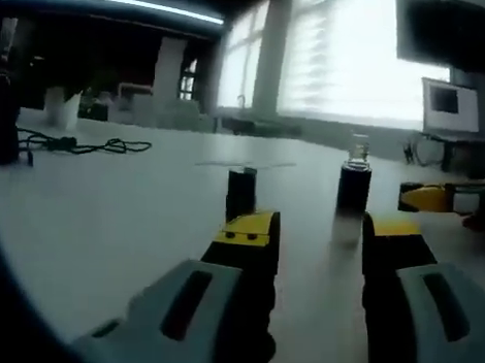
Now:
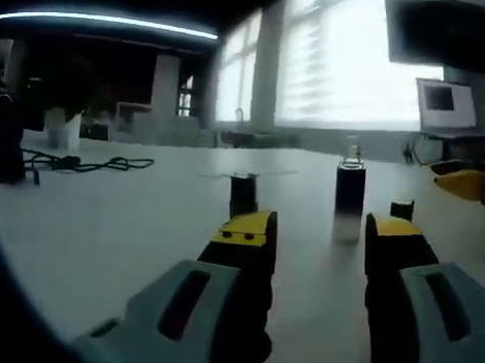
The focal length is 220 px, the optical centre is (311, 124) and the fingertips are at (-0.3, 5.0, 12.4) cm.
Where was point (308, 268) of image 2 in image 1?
[309, 269]
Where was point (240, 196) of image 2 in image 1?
[239, 191]
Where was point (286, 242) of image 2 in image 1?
[288, 242]
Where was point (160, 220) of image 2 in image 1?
[153, 208]
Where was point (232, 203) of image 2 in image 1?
[229, 196]
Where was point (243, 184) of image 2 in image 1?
[242, 179]
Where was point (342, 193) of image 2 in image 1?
[345, 193]
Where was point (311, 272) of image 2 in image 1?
[311, 273]
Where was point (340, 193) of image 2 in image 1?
[342, 193]
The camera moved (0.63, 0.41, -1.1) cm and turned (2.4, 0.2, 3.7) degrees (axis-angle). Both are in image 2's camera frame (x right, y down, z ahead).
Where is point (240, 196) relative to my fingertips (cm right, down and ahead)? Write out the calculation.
Match in image 1: (239, 191)
Lens distortion: too large to triangulate
Depth by eye ≈ 18.0 cm
Right of the camera ≈ -6.2 cm
Down from the camera ≈ 6.4 cm
From the fingertips = (right, down, depth) - fingertips = (-6.2, 6.4, 18.0) - (-0.3, 5.0, 12.4) = (-5.9, 1.4, 5.6) cm
Between the fingers? no
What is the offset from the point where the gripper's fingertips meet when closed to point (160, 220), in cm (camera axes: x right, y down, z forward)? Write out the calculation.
Match in image 1: (153, 208)
Lens distortion: too large to triangulate
Depth by eye ≈ 20.1 cm
Right of the camera ≈ -18.3 cm
Down from the camera ≈ 11.6 cm
From the fingertips = (right, down, depth) - fingertips = (-18.3, 11.6, 20.1) - (-0.3, 5.0, 12.4) = (-18.0, 6.6, 7.7) cm
Between the fingers? no
